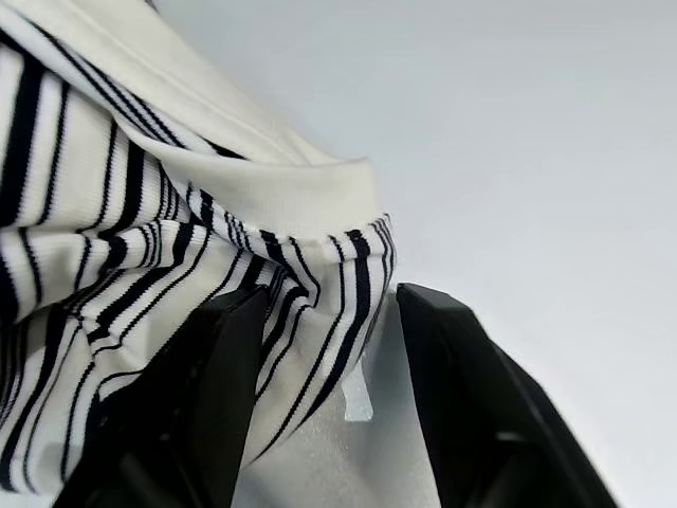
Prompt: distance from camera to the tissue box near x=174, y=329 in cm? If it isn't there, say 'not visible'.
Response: not visible

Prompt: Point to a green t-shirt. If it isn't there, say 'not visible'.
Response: not visible

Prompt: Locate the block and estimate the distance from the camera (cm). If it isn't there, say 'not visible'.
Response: not visible

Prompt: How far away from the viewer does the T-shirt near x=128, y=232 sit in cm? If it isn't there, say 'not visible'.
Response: The T-shirt near x=128, y=232 sits about 9.5 centimetres away.

